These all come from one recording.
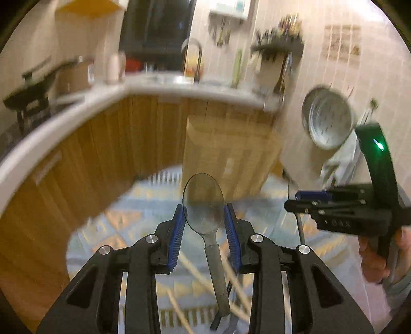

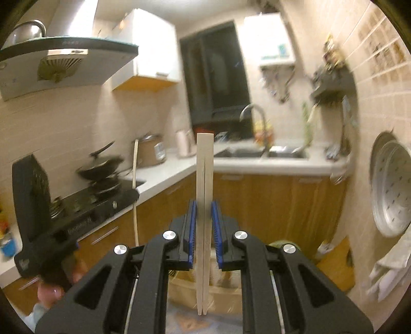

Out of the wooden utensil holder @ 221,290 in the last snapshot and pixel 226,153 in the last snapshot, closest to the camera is the wooden utensil holder @ 221,290 in the last snapshot.
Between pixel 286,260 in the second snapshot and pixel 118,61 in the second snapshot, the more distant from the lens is pixel 118,61 in the second snapshot.
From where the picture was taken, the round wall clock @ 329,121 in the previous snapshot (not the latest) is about 21.6 inches away.
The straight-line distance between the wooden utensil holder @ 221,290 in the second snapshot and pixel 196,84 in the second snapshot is 71.0 inches.
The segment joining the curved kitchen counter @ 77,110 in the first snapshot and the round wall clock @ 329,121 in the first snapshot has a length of 41.1 inches.
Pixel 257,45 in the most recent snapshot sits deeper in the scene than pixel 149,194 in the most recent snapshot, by 9.4 inches.
